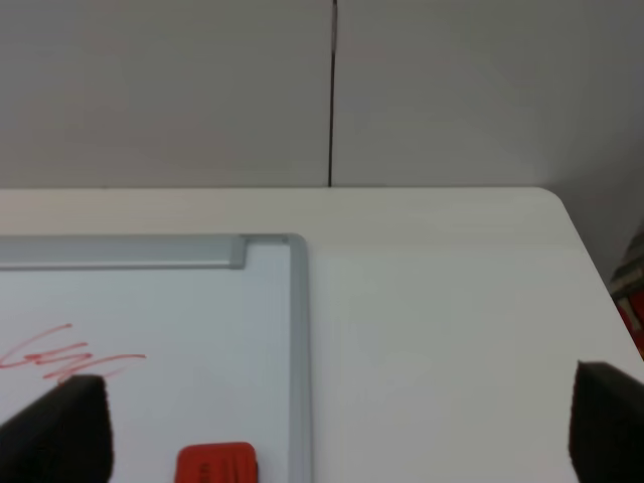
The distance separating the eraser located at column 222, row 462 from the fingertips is 343mm.
